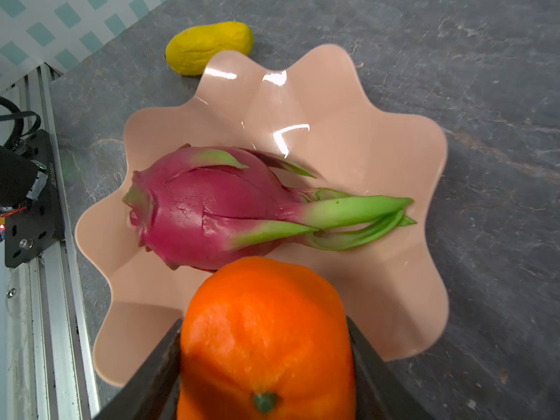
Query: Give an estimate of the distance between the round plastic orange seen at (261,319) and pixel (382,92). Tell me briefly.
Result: Roughly 9.7 inches.
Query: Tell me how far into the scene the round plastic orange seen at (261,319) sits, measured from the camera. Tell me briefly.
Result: Around 2.9 inches.
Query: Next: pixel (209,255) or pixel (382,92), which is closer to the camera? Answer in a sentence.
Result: Pixel (209,255) is closest.
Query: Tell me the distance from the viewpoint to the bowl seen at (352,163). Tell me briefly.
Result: Maybe 7.5 inches.
